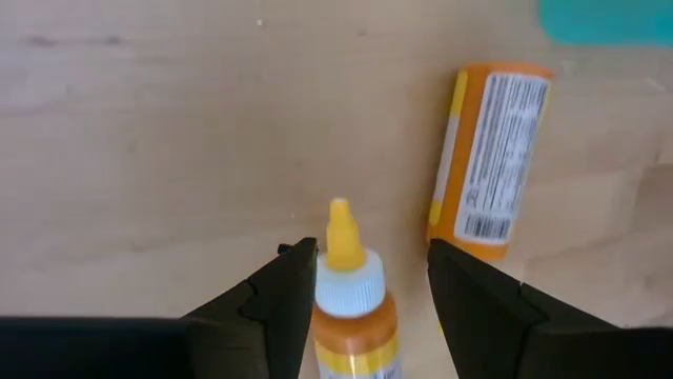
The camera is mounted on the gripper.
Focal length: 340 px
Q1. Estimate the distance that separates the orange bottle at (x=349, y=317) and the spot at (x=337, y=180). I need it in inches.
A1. 2.1 in

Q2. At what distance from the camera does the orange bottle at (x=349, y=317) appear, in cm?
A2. 12.2 cm

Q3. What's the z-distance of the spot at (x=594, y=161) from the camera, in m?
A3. 0.206 m

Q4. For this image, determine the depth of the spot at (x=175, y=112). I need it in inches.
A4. 4.4 in

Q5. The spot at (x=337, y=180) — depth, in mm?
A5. 142 mm

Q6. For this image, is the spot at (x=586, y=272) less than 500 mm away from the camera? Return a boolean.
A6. true

